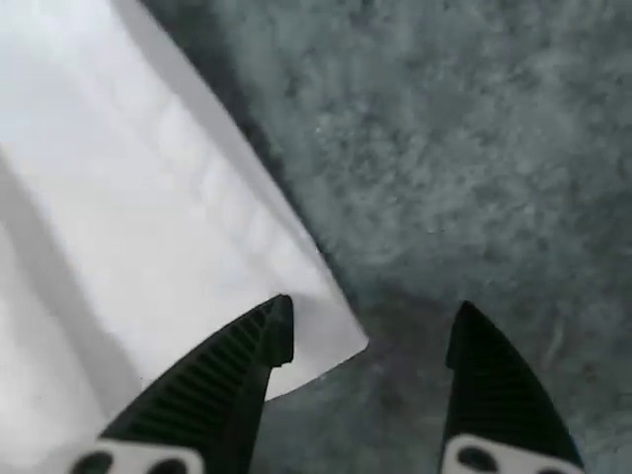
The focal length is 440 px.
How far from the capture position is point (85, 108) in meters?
0.11

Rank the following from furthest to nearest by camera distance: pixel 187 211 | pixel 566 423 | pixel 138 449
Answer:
1. pixel 566 423
2. pixel 187 211
3. pixel 138 449

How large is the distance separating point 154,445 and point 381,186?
2.94 inches

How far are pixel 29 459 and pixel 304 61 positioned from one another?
0.571 feet

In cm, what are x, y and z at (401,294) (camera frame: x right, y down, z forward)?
(2.2, 1.6, 12.7)

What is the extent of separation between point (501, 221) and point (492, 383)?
0.142 ft

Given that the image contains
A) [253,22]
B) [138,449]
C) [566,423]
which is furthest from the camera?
[566,423]

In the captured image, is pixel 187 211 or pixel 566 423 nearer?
pixel 187 211

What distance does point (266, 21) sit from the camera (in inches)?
3.84

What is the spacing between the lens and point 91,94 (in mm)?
105

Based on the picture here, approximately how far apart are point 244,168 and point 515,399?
0.261 feet

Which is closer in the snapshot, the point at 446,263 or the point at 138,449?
the point at 138,449

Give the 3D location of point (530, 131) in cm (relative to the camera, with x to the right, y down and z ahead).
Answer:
(4.8, -2.5, 10.5)

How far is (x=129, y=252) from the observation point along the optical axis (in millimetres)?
124

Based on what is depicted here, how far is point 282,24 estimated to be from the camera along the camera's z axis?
0.10 m

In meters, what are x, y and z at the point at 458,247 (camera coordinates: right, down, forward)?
(0.036, 0.003, 0.120)

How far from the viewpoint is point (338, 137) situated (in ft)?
0.35

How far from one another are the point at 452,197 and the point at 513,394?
0.05 meters

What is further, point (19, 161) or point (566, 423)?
point (566, 423)

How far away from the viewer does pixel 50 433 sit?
158 mm

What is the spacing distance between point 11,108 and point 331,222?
0.271 ft

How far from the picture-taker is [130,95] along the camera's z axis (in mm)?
105

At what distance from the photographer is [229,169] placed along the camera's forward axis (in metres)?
0.11
